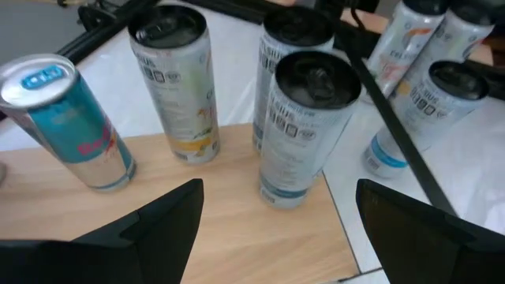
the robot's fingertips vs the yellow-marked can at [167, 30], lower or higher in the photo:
lower
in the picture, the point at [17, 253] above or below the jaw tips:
below
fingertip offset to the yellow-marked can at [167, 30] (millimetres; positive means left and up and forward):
73, 70, 101
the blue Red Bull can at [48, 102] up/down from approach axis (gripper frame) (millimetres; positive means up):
25
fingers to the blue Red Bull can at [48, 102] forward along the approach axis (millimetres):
68
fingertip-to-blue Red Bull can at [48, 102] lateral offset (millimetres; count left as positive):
145
